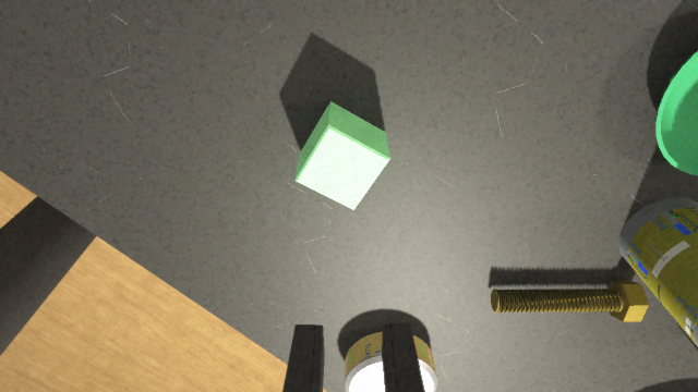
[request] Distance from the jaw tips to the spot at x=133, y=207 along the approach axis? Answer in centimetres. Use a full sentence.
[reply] Along the gripper's pointing direction, the spot at x=133, y=207 lies ahead of the fingertips by 19.4 centimetres.
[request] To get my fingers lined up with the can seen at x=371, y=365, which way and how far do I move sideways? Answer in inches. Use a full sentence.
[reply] The horizontal offset in the image from the tool tip to the can seen at x=371, y=365 is 0.7 inches to the right.
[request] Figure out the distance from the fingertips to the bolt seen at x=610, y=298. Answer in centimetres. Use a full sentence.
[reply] From the fingertips, the distance to the bolt seen at x=610, y=298 comes to 31.1 centimetres.
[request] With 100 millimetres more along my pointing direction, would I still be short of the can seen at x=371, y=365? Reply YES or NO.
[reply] YES
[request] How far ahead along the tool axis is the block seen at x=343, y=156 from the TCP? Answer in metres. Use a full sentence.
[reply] Ignoring sideways offset, the block seen at x=343, y=156 is ahead of the fingertips along the approach axis by 0.147 metres.
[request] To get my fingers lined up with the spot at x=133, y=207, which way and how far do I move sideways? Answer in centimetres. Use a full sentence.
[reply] The left/right gap between the gripper fingers and the spot at x=133, y=207 measures 17.0 centimetres to the left.
